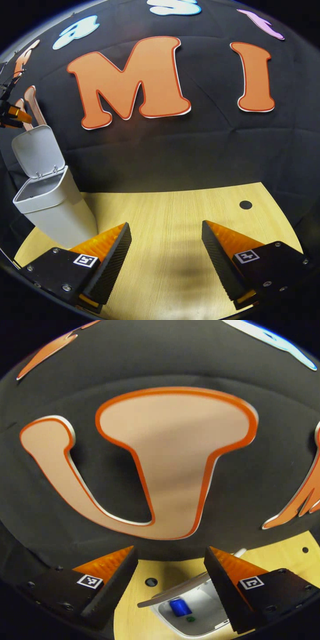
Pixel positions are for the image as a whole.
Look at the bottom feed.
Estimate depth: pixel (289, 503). 20.2 centimetres
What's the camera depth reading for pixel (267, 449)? 14.3 centimetres
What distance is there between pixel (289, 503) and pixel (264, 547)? 46.1 centimetres
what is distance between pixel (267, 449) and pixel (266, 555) 62.5 centimetres
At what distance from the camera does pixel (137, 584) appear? 41.3 centimetres
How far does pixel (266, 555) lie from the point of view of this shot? 42.3 centimetres
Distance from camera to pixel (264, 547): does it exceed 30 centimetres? yep
